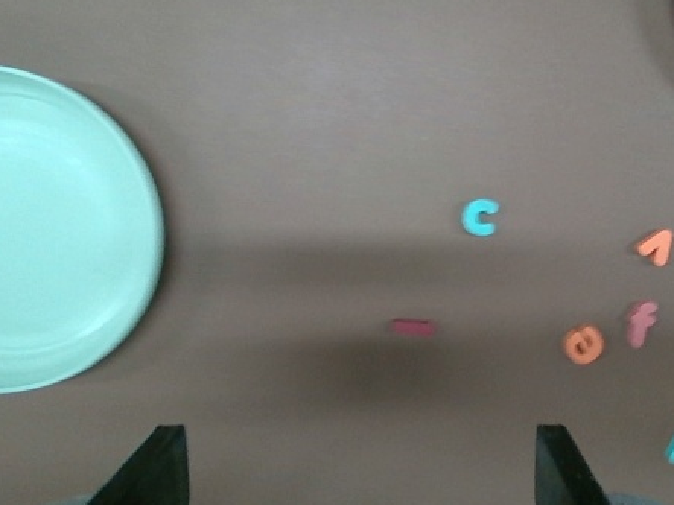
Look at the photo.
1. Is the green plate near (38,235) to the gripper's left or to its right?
left
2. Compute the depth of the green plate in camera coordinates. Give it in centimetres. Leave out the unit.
37.2
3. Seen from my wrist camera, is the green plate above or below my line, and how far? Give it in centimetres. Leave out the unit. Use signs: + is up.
3.1
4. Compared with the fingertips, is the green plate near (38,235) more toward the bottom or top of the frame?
top
